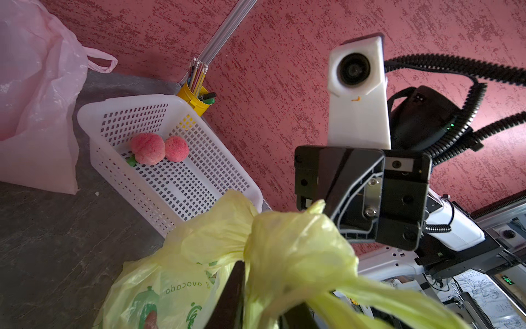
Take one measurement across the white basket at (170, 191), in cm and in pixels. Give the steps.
True size ≈ 24.6 cm
Edges: (126, 199), (208, 126)
Size in the image = sqrt((208 - 126)^2 + (199 - 126)^2) = 110 px
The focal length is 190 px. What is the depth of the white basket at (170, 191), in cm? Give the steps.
Distance = focal length * true size / size in the image = 190 * 24.6 / 110 = 42.5 cm
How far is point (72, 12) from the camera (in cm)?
35.2
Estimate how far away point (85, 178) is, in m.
0.316
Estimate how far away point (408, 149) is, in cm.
18.7
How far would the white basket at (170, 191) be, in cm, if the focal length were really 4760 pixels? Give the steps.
Distance = focal length * true size / size in the image = 4760 * 24.6 / 110 = 1064.5 cm
